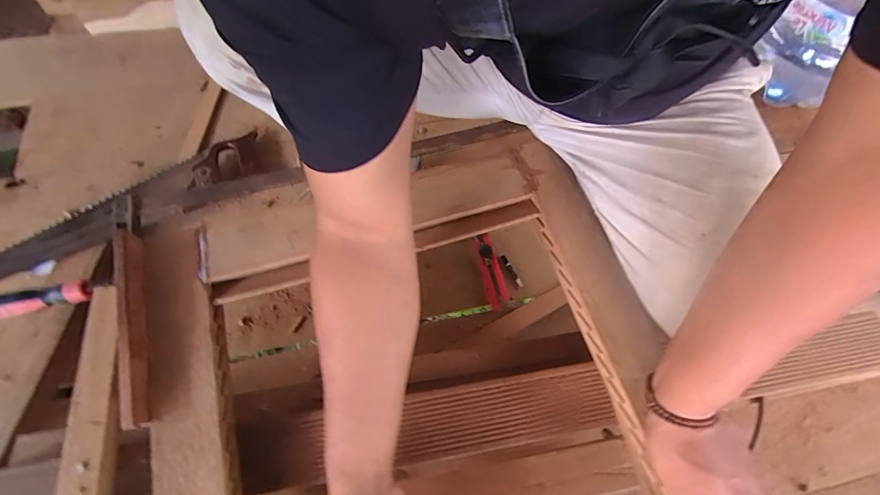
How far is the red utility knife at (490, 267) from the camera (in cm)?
65.5
